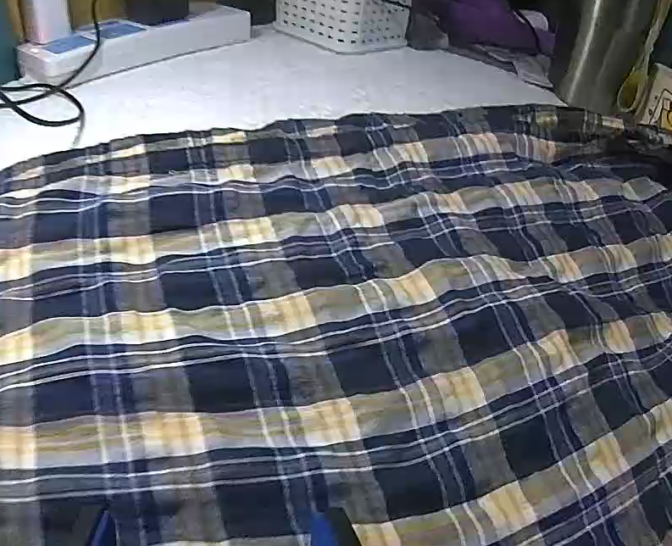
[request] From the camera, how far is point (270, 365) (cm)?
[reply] 15.8
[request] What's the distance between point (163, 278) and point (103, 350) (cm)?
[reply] 3.7
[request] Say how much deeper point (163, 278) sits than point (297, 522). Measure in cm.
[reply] 5.0
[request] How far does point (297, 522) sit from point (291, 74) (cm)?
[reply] 33.4
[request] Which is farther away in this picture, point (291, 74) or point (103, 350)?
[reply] point (291, 74)
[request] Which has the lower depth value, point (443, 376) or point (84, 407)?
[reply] point (84, 407)
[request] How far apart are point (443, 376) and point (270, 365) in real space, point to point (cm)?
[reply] 5.9
